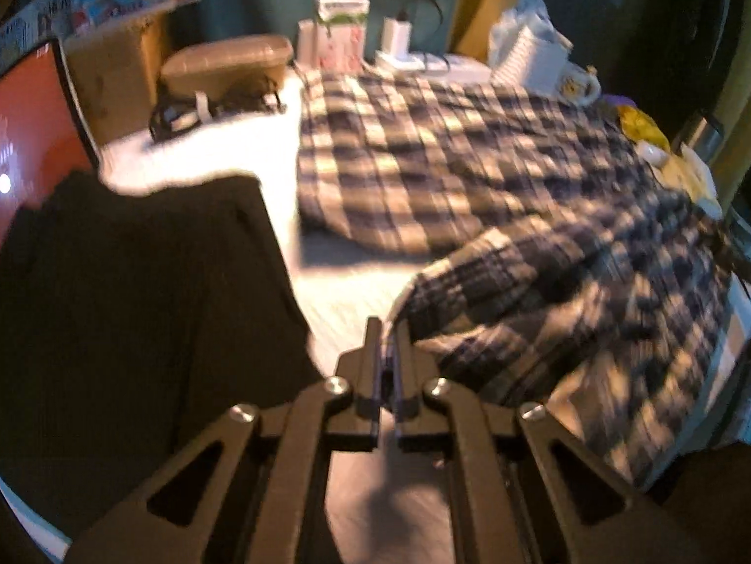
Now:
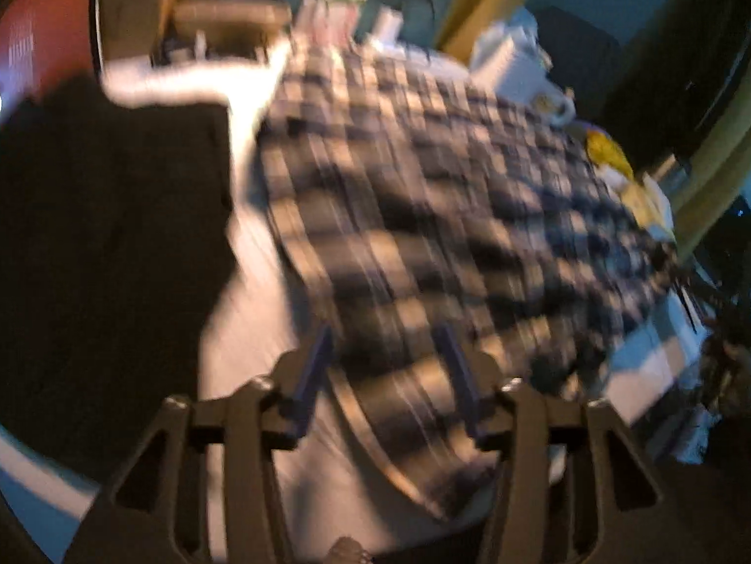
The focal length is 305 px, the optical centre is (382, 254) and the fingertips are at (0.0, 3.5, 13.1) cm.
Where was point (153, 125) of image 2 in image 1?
[174, 210]
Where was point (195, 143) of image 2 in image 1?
[227, 225]
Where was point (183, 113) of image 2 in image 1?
[204, 193]
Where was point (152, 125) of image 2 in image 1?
[172, 211]
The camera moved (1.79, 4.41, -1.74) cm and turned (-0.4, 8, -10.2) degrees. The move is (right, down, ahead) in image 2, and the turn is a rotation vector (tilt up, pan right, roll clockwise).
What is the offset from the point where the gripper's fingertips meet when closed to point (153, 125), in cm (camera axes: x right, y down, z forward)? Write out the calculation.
Same point in image 1: (174, 210)
Lens distortion: too large to triangulate
Estimated depth ≈ 14.4 cm
Right of the camera ≈ -15.0 cm
Down from the camera ≈ -8.5 cm
From the fingertips = (right, down, depth) − fingertips = (-15.0, -8.5, 14.4) − (0.0, 3.5, 13.1) = (-15.0, -12.0, 1.3) cm
Is that point where the fingertips would close? no
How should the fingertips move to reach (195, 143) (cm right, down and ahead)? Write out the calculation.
Same point in image 1: (227, 225)
Lens distortion: too large to triangulate
Estimated depth ≈ 15.4 cm
Right of the camera ≈ -11.7 cm
Down from the camera ≈ -6.9 cm
From the fingertips = (right, down, depth) − fingertips = (-11.7, -6.9, 15.4) − (0.0, 3.5, 13.1) = (-11.7, -10.4, 2.3) cm
Is that point where the fingertips would close? no
